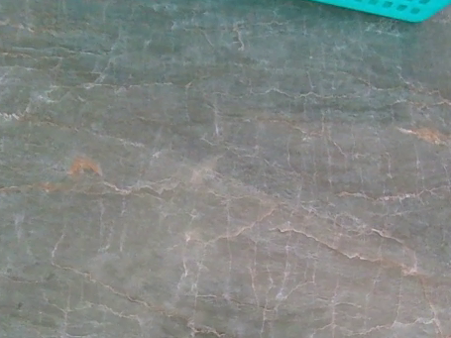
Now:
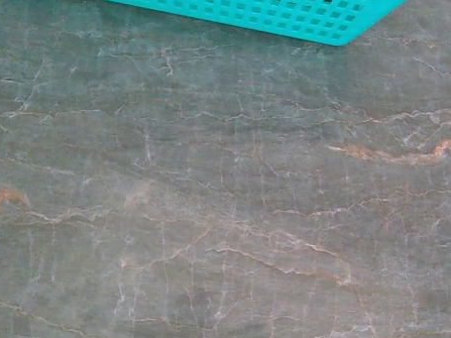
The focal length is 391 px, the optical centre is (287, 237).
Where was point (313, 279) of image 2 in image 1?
[378, 265]
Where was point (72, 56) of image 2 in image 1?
[147, 29]
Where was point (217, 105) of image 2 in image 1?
[287, 82]
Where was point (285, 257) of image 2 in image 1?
[350, 241]
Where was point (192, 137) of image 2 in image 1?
[261, 113]
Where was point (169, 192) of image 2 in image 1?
[236, 169]
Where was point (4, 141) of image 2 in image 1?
[81, 111]
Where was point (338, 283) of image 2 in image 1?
[403, 272]
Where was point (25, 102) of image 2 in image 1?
[101, 74]
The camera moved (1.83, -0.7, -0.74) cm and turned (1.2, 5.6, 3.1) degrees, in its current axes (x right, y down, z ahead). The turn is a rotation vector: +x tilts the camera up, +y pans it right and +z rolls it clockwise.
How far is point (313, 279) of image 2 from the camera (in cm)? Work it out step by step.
Same point in image 1: (378, 265)
Lens distortion: small
With the camera's turn undone = (378, 265) rotated by (-1.2, -5.6, -3.1) degrees = (340, 269)
Disparity in x = 340 - 313 = 27 px
Pixels from centre = 340 - 287 = 53 px
Depth = (focal length × move right - pixels from centre × move ahead) / disparity = (391 × 1.83 - 53 × (-0.74)) / 27 = (715.53 - (-39.22)) / 27 = 754.75 / 27 = 28.0 cm
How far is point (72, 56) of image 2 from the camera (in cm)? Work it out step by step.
Same point in image 1: (147, 29)
Lens distortion: small
With the camera's turn undone = (147, 29) rotated by (-1.2, -5.6, -3.1) degrees = (93, 40)
Disparity in x = 93 - 72 = 21 px
Pixels from centre = 93 - 287 = -194 px
Depth = (focal length × move right - pixels from centre × move ahead) / disparity = (391 × 1.83 - (-194) × (-0.74)) / 21 = (715.53 - 143.56) / 21 = 571.97 / 21 = 27.2 cm
